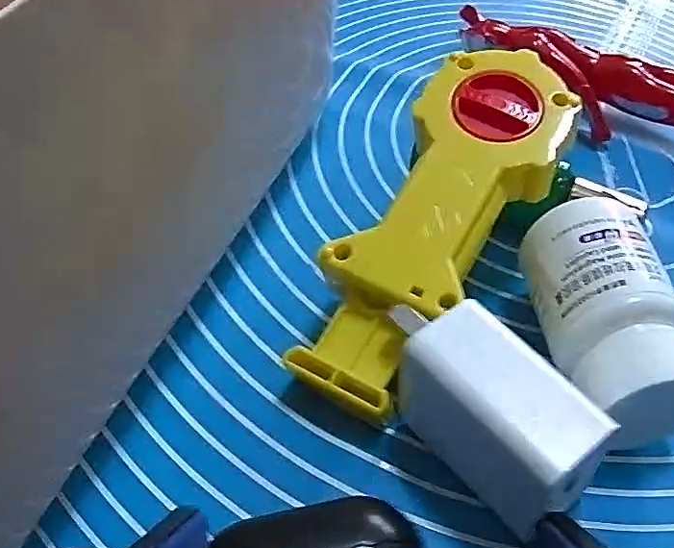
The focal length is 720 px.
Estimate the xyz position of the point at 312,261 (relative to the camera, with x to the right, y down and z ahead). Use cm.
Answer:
(-0.8, -0.4, 22.0)

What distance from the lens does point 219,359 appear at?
19.4 cm

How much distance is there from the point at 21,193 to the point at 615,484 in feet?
0.490

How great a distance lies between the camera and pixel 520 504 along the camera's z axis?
5.74 inches

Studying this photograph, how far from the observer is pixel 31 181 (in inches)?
4.41

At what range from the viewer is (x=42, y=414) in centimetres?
13.6

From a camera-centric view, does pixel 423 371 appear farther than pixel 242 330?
No

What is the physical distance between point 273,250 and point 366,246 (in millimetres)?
47

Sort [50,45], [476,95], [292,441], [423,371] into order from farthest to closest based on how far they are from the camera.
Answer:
[476,95], [292,441], [423,371], [50,45]

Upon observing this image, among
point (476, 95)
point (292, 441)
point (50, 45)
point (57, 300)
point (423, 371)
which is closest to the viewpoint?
point (50, 45)

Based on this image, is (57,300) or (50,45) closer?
(50,45)

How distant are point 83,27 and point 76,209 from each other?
0.115 feet

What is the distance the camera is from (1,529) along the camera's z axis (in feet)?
0.399

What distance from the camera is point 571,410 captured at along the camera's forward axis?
0.470 ft

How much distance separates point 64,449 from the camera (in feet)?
0.487

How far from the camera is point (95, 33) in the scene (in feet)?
0.374

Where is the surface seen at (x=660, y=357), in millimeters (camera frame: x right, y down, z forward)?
(75, 18, 154)

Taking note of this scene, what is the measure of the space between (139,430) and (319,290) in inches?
2.62

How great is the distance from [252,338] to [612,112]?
182 millimetres

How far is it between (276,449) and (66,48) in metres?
0.109

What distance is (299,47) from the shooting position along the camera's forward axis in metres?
0.211

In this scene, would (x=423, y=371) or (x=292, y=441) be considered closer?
(x=423, y=371)

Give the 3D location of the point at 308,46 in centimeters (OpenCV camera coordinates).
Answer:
(-1.0, -7.2, 21.8)
